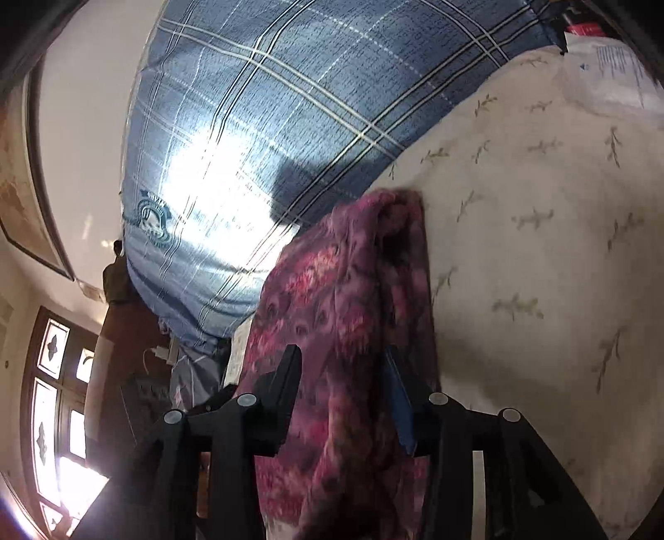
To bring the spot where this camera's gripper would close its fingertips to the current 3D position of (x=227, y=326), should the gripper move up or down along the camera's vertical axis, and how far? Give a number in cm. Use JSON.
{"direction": "down", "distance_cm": 7.2}

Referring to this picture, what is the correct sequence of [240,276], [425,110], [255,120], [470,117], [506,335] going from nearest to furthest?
[506,335]
[470,117]
[425,110]
[255,120]
[240,276]

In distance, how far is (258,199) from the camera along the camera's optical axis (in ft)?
1.012

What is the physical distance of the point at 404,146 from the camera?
21.4 cm

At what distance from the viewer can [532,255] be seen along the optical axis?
0.093m

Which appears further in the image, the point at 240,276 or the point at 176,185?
the point at 240,276

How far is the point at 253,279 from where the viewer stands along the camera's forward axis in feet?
1.429

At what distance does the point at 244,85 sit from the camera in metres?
0.200

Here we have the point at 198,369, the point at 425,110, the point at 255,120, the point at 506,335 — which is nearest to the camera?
the point at 506,335

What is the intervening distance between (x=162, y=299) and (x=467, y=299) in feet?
2.500

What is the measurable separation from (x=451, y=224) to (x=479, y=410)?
0.110 m

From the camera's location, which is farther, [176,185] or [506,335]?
[176,185]

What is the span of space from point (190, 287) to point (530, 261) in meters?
0.605

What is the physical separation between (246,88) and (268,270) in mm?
279

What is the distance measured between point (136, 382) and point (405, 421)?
0.980 meters

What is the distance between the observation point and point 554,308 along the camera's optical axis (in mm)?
77

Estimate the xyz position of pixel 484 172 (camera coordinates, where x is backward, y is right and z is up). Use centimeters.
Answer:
(-13.2, 9.5, 7.1)

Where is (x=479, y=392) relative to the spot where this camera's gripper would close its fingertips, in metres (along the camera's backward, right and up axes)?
(0.034, 0.064, -0.013)

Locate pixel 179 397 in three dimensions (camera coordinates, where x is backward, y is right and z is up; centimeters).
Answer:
(-63.4, -49.4, -35.7)

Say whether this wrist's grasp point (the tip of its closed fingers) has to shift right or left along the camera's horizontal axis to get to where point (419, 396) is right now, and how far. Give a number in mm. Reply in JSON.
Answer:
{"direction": "right", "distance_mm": 28}

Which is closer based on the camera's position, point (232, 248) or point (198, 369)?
point (232, 248)

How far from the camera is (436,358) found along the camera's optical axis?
124mm

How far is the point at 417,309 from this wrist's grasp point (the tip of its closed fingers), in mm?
52

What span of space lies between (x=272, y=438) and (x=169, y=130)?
39.4 centimetres

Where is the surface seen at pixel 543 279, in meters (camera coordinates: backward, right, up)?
(-0.085, 0.091, 0.002)

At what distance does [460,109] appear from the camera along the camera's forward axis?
0.163 m

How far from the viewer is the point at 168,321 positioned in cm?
70.1
